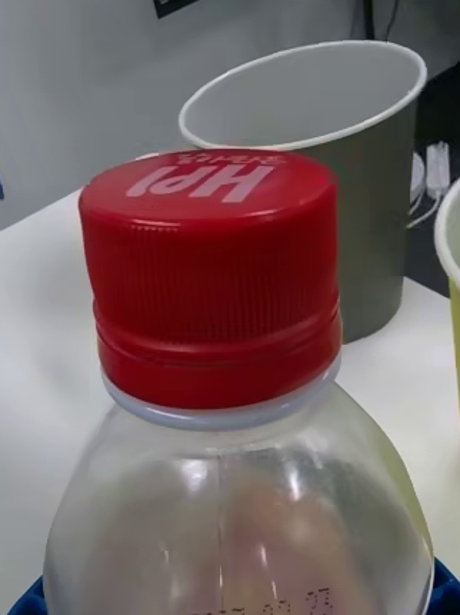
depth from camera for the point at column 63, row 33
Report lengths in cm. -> around 183.1 cm
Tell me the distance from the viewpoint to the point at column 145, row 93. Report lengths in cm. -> around 204.9 cm
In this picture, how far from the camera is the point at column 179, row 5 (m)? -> around 1.567 m
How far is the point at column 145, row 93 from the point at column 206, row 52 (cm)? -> around 27.5 cm
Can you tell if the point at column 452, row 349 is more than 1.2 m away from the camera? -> no
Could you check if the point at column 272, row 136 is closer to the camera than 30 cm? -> no
